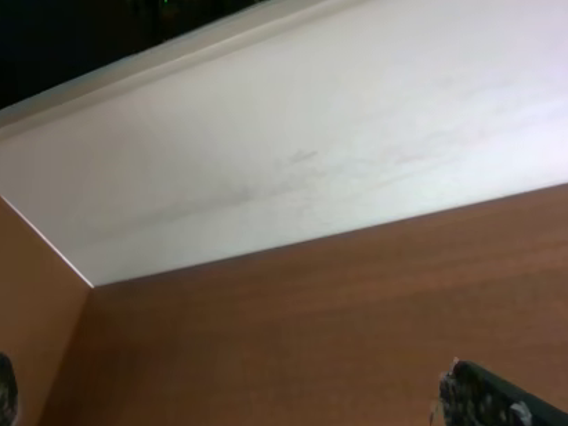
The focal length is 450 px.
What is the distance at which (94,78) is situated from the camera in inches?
25.28

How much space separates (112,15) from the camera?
659 millimetres

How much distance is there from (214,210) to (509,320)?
0.462 meters

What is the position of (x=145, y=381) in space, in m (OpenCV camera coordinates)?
(-0.222, 0.270, 0.696)

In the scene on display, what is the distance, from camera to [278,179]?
0.722 metres

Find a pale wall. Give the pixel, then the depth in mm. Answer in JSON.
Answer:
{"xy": [351, 137], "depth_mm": 670}

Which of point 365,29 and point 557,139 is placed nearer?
point 365,29

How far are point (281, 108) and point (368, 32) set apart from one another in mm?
149

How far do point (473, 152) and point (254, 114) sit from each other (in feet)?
1.063

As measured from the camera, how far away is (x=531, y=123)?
0.650 m

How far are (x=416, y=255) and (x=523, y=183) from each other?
196 mm

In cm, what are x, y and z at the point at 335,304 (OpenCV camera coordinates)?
(7.6, 14.0, 69.0)

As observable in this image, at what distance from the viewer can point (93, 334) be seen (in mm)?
814

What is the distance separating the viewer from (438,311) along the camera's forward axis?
626 mm

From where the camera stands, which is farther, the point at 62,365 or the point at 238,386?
the point at 62,365

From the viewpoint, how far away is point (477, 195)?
2.422ft

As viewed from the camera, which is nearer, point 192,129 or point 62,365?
point 192,129

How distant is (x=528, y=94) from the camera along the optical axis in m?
0.622
